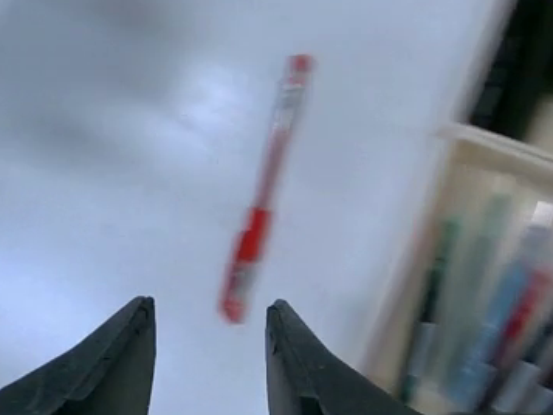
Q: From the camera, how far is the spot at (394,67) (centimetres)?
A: The z-distance from the camera to the spot at (394,67) is 32.1 cm.
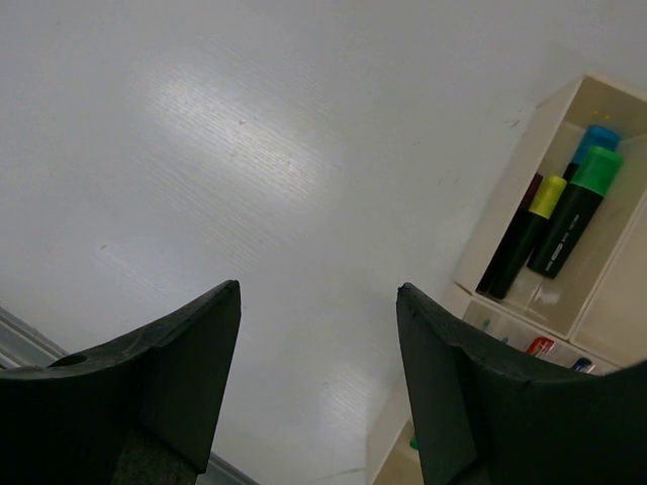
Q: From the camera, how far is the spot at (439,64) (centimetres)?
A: The z-distance from the camera to the spot at (439,64) is 33.5 cm.
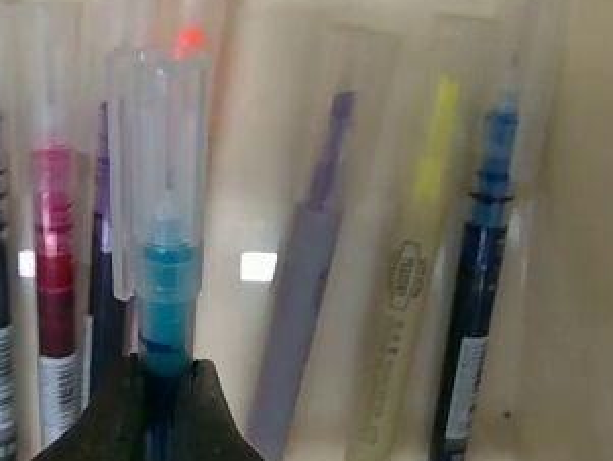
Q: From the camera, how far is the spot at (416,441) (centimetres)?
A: The z-distance from the camera to the spot at (416,441) is 21.5 cm.
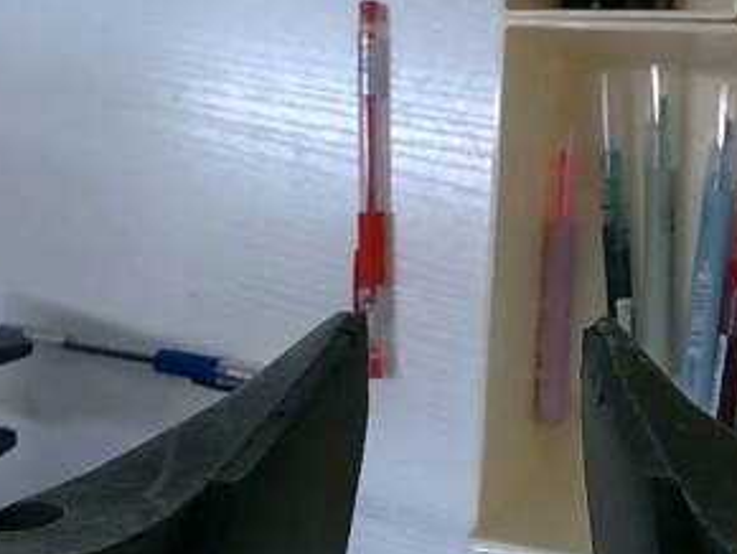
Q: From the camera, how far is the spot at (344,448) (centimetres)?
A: The z-distance from the camera to the spot at (344,448) is 13.7 cm.
